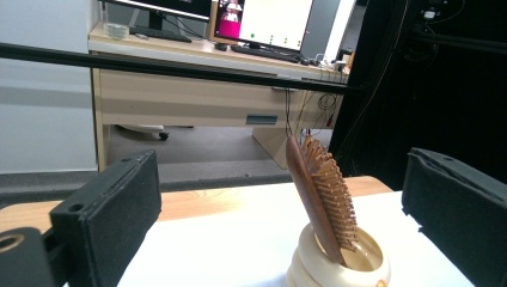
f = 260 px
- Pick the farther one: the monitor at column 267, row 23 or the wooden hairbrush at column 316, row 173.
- the monitor
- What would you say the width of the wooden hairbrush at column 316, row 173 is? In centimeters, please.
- 4.1 cm
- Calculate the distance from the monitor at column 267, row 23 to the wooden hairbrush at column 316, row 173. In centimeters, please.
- 165.9 cm
